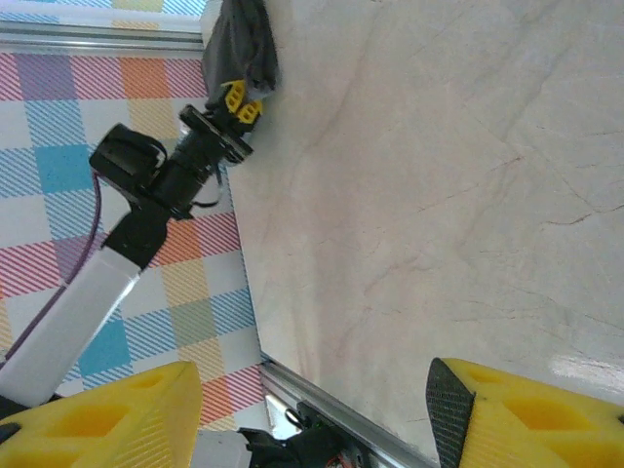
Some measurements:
- range to point column 210, row 24: 73.3 cm
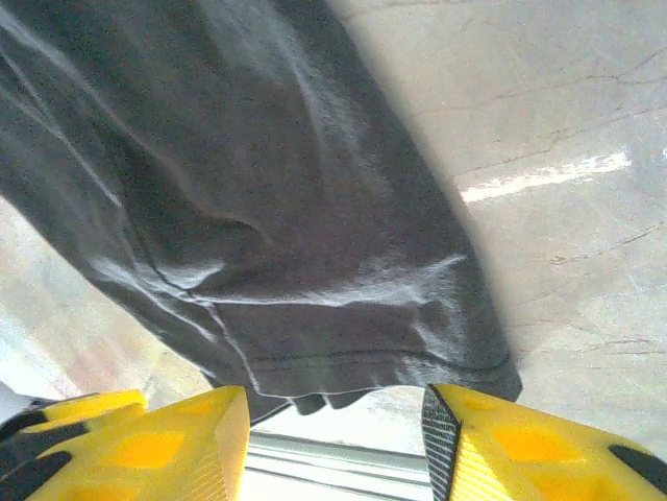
- range to point column 597, row 134: 10.9 cm
